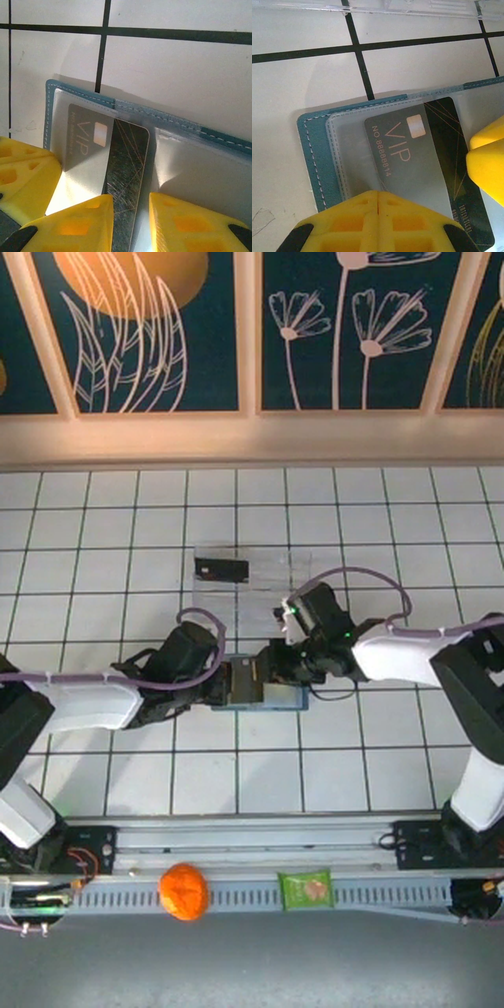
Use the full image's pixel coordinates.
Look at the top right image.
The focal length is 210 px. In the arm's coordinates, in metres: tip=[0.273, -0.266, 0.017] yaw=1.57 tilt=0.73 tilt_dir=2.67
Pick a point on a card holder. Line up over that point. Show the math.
Card holder: at (313, 152)
Going straight down, the gripper lands at: (367, 199)
Gap right in the picture ≈ -0.028 m
Gap up in the picture ≈ 0.022 m
Picture right, in the arm's axes = (cos(yaw), sin(yaw)) = (cos(1.57), sin(1.57)) = (0.001, 1.000)
Picture up, in the arm's axes = (-sin(yaw), cos(yaw)) = (-1.000, 0.001)
Move = gap right × picture right + gap up × picture up = -0.028 × (0.001, 1.000) + 0.022 × (-1.000, 0.001) = (-0.022, -0.028) m
New position = tip + move = (0.273, -0.266) + (-0.022, -0.028) = (0.251, -0.294) m
Length of the move = √((-0.022)² + (-0.028)²) = 0.036 m
Already lined up (within 0.02 m)? 0.036 ≥ 0.02, so no
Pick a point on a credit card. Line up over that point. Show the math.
Credit card: at (415, 157)
Going straight down, the gripper lands at: (367, 199)
Gap right in the picture ≈ 0.022 m
Gap up in the picture ≈ 0.020 m
Picture right, in the arm's axes = (cos(yaw), sin(yaw)) = (cos(1.57), sin(1.57)) = (0.001, 1.000)
Picture up, in the arm's axes = (-sin(yaw), cos(yaw)) = (-1.000, 0.001)
Move = gap right × picture right + gap up × picture up = 0.022 × (0.001, 1.000) + 0.020 × (-1.000, 0.001) = (-0.020, 0.022) m
New position = tip + move = (0.273, -0.266) + (-0.020, 0.022) = (0.253, -0.244) m
Length of the move = √((-0.020)² + 0.022²) = 0.030 m
Already lined up (within 0.02 m)? 0.030 ≥ 0.02, so no
